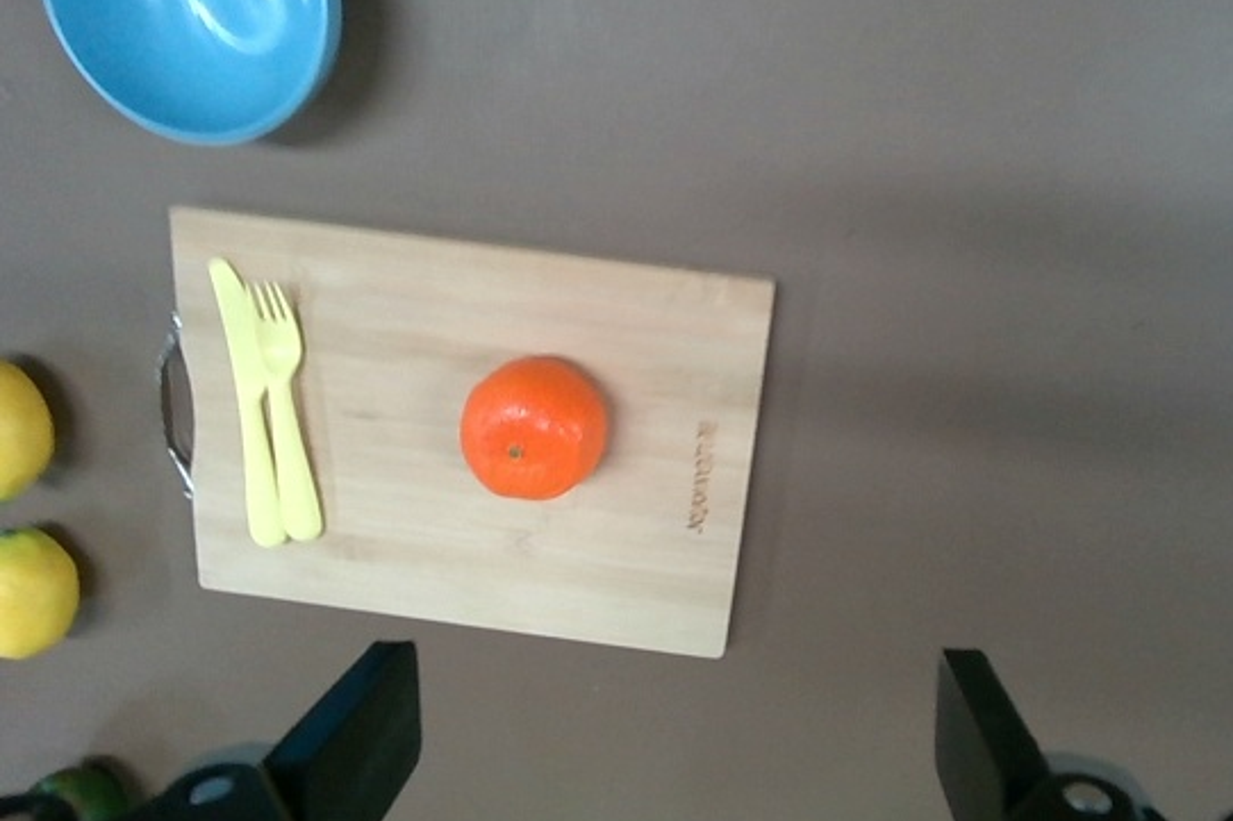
[request] Estimate the orange at (533, 421)'s real width, not how big it looks in the image. (in centimetres) Roughly is fine. Number only.
[reply] 8
[request] Checking: how far is the orange at (533, 421) from my camera right now in centimetres? Roughly is fine. Number only.
[reply] 44
